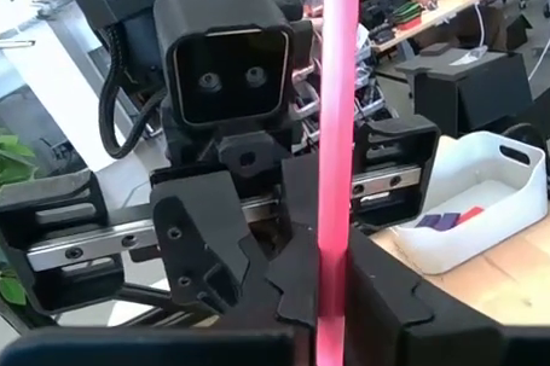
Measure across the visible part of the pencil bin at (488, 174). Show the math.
Actual size ≈ 20.4 cm
Edge pixels: (396, 235), (544, 154)
Size in pixels = √((544 - 396)² + (235 - 154)²) = 169 px
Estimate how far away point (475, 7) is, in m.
2.45
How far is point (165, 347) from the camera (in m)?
0.03
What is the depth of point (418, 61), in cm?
198.5
